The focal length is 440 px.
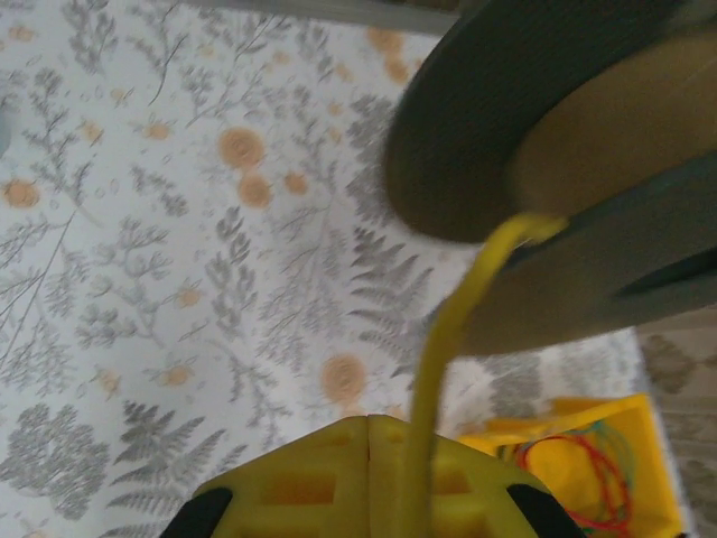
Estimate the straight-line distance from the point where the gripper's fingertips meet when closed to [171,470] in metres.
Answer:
0.270

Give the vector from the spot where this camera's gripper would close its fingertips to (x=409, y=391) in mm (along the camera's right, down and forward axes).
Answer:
(41, 74, 296)

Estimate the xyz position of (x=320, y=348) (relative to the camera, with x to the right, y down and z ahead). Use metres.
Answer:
(-0.034, 0.066, 0.367)

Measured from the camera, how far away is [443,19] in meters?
0.566

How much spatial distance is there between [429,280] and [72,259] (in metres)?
0.297

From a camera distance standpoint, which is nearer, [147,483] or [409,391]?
[147,483]

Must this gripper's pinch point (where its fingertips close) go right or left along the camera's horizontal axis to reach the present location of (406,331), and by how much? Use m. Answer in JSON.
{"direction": "right", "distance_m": 0.040}

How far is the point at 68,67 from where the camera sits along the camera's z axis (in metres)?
0.338

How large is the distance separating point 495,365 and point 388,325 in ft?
0.406

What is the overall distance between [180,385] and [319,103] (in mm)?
282

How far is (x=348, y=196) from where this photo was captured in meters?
0.412

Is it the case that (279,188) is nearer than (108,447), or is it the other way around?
(108,447)

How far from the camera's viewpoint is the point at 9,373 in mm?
279

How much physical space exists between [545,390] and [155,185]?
41.7 centimetres

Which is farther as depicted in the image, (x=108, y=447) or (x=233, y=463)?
(x=233, y=463)

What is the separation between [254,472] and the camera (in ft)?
0.221

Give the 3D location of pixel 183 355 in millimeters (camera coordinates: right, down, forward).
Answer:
(-132, 65, 323)

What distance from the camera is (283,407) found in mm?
343

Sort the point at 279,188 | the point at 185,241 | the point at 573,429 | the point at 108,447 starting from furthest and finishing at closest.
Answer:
1. the point at 573,429
2. the point at 279,188
3. the point at 185,241
4. the point at 108,447

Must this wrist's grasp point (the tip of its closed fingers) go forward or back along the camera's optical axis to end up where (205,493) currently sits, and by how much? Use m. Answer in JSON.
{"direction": "back", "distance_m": 0.031}

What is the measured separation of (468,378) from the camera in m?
0.419

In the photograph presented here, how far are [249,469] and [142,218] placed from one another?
0.314 metres

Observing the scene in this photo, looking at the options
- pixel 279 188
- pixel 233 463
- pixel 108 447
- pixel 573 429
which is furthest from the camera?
pixel 573 429

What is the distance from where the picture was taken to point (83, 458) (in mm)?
284

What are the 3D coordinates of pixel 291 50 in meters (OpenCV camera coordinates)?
(-0.068, -0.213, 0.425)

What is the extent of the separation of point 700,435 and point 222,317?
0.521m

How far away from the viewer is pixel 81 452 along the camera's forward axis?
28.4 cm
